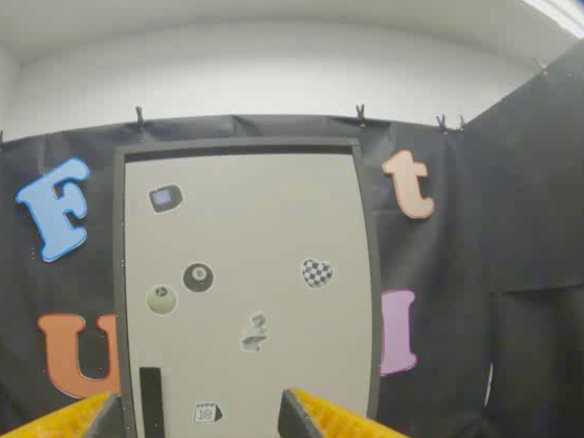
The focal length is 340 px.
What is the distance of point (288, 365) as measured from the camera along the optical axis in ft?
1.456

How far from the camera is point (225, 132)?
1131mm

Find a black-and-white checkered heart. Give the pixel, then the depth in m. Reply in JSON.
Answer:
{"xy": [316, 272], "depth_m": 0.488}

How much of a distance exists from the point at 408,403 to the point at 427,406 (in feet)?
0.315

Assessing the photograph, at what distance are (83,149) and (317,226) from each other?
0.912 m

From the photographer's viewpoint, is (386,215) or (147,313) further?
(386,215)

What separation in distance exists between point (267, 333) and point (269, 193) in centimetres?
23.6

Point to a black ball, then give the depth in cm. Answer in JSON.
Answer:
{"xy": [197, 277], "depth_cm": 45.7}

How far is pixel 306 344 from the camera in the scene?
457 millimetres

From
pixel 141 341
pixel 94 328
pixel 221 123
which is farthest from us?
pixel 221 123

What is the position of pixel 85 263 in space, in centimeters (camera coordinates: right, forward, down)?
(-59.9, 84.9, 14.1)

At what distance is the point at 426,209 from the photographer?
47.38 inches

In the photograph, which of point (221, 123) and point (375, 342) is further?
point (221, 123)

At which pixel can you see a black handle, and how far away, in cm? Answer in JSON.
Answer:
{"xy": [151, 406], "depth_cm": 38.5}

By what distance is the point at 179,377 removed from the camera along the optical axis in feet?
1.341

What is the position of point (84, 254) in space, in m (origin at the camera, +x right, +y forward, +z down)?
(-0.607, 0.858, 0.108)

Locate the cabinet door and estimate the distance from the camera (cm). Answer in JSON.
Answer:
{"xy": [247, 343], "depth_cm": 44.3}

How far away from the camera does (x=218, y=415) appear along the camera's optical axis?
1.322ft

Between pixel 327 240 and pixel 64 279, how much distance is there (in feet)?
2.608

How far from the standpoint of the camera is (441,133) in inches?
47.18

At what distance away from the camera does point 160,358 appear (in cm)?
41.1
